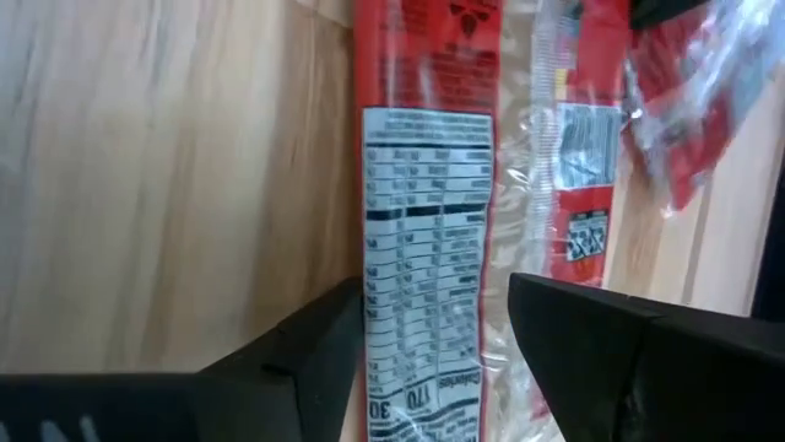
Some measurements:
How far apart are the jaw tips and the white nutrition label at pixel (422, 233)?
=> 0.7 inches
